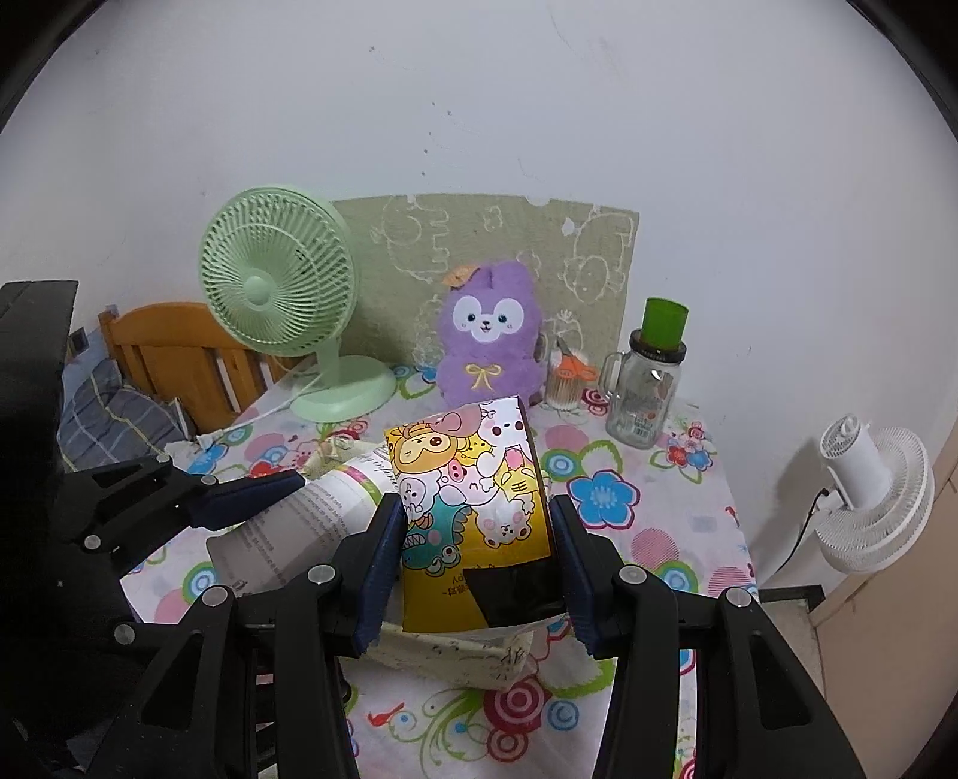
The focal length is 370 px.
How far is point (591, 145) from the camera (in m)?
0.379
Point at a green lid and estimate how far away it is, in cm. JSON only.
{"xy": [664, 323], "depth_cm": 37.2}
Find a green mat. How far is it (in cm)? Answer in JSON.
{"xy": [496, 239], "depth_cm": 48.7}
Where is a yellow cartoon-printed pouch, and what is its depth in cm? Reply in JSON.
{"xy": [472, 486], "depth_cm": 11.0}
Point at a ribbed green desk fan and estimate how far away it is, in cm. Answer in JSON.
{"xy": [281, 294], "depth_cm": 34.6}
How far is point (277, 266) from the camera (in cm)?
32.7
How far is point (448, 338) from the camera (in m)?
0.484
